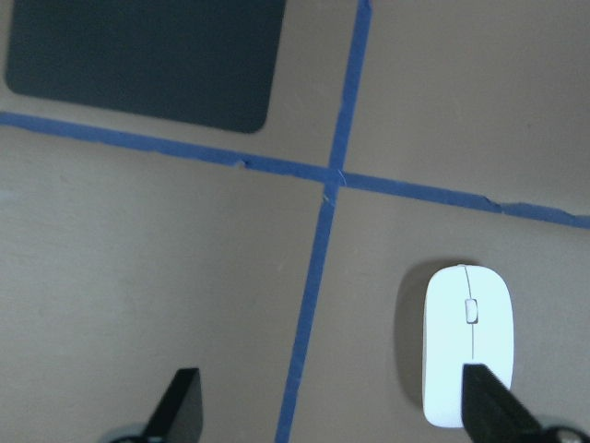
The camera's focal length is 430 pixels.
> What distance is the mouse located at column 467, row 346 from the camera at (centimeters)? Reply in plain English.
Estimated at 26.3 cm.
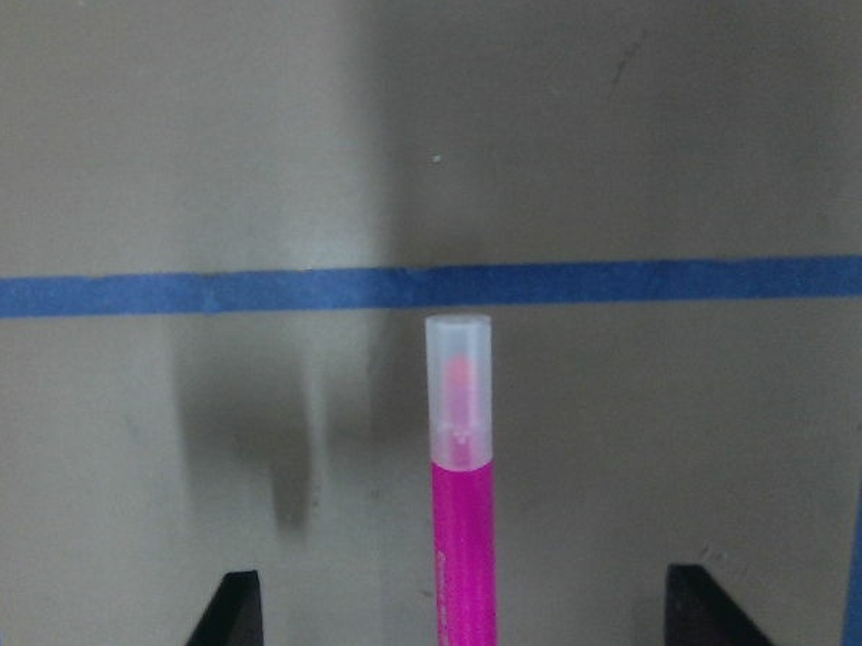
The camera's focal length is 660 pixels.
> What distance is the pen located at column 460, row 542 from the camera at (centimeters)? Reply in plain English.
Estimated at 16.7 cm.
